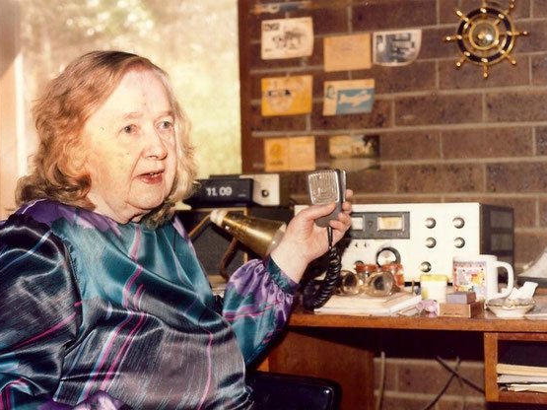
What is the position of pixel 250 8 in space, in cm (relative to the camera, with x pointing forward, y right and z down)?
(296, -9, -79)

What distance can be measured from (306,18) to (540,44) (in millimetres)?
872

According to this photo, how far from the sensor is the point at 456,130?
2712 millimetres

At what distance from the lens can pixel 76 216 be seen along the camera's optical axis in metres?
1.44

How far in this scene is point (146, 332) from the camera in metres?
1.44

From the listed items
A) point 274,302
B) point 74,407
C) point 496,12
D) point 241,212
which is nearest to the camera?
point 74,407

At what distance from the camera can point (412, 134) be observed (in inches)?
109

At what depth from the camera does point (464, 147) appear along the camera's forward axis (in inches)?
106

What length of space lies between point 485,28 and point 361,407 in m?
1.40

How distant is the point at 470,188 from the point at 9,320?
1.91m

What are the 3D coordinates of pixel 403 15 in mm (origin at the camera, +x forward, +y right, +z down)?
(2752, 483, -705)

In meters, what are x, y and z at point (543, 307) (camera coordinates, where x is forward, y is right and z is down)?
(1.81, 0.66, 0.25)

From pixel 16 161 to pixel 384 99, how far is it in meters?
1.57

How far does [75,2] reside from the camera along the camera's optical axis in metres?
3.26

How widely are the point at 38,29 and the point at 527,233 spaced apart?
7.35ft

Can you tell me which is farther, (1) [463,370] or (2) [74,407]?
(1) [463,370]

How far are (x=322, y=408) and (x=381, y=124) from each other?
1.43 m

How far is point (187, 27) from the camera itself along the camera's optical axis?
10.1 feet

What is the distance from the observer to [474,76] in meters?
2.68

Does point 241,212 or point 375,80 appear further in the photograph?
point 375,80

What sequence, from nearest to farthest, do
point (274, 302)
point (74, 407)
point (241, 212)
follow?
point (74, 407)
point (274, 302)
point (241, 212)

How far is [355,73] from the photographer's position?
2806 mm

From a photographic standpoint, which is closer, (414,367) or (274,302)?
(274,302)
